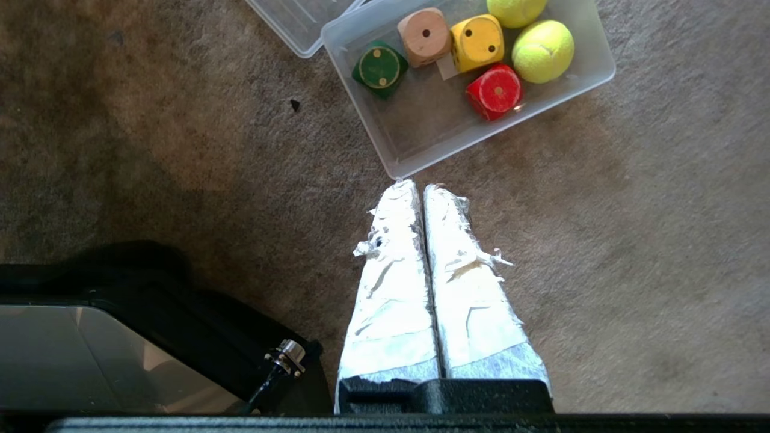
Locate the green die and estimate the distance from the camera (cm).
(379, 67), 43 centimeters
